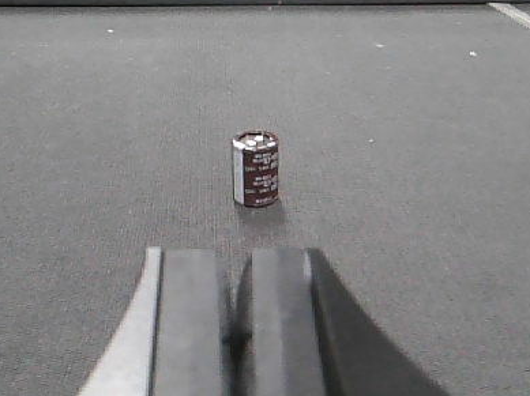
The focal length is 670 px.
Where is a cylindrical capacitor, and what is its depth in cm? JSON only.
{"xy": [256, 169], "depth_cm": 41.9}
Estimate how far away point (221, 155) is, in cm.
50.3
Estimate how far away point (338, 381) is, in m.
0.079
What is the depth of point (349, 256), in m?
0.386
